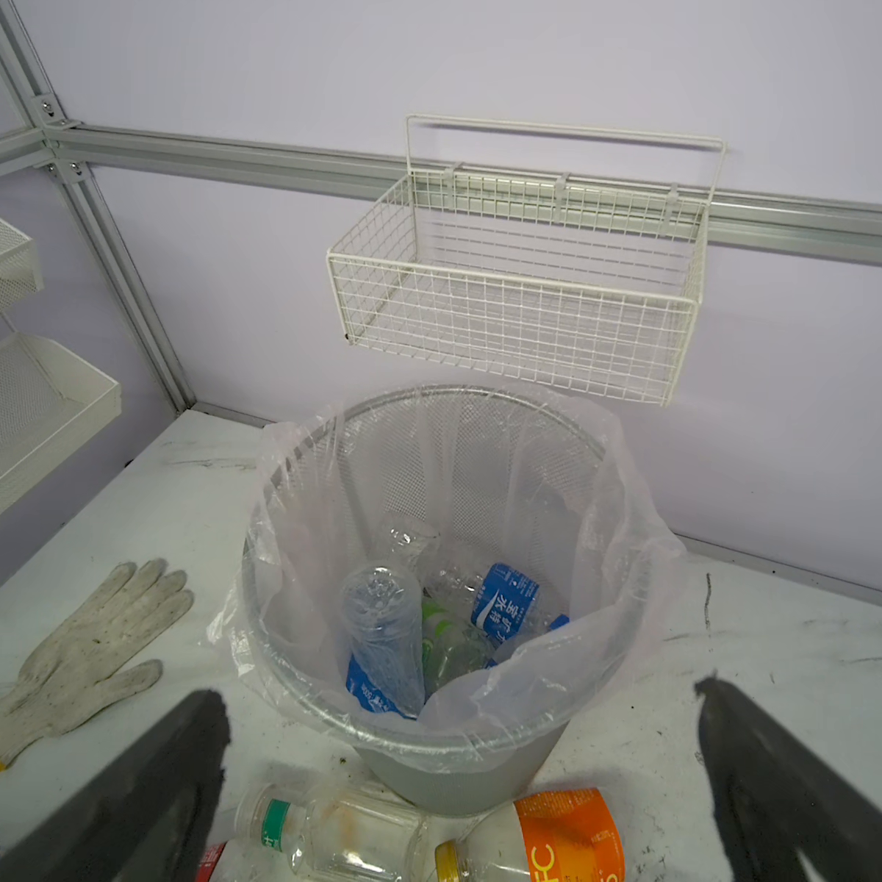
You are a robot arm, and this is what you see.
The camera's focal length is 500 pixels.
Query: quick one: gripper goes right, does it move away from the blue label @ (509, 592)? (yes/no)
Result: no
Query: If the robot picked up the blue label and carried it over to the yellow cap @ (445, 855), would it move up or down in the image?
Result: down
